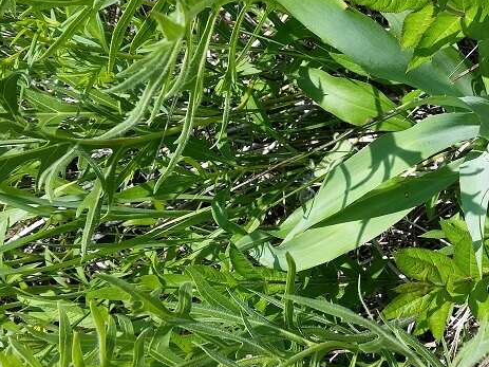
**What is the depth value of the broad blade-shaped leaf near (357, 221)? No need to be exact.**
about 71 centimeters

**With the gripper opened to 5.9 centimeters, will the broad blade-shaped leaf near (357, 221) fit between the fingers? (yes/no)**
yes

